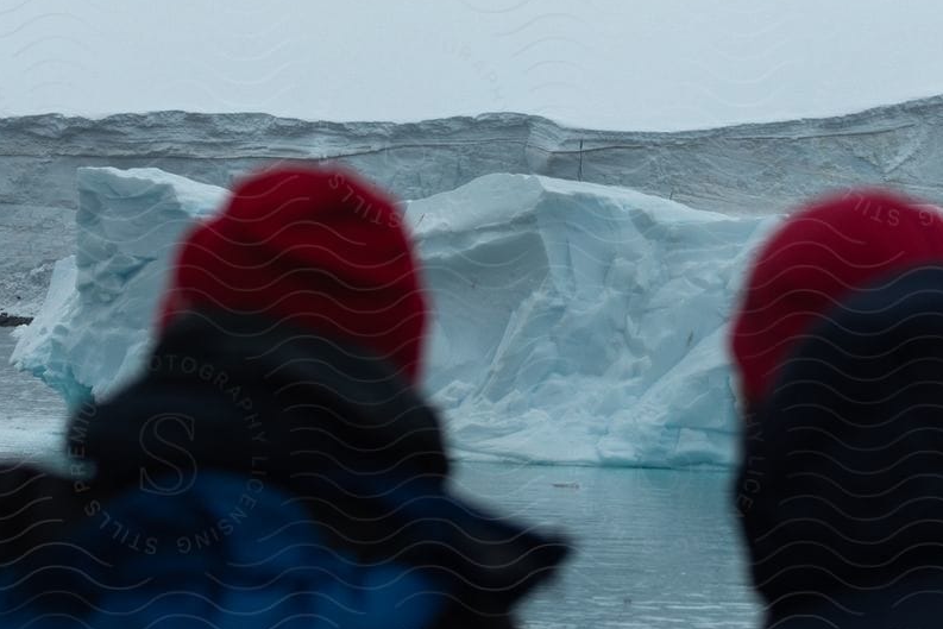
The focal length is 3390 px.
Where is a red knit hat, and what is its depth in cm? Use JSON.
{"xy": [308, 262], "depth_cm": 293.0}
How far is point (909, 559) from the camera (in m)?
2.901
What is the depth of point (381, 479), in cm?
287.7
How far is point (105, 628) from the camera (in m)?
2.777
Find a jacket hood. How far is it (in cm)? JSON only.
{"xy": [896, 441], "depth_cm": 288.5}
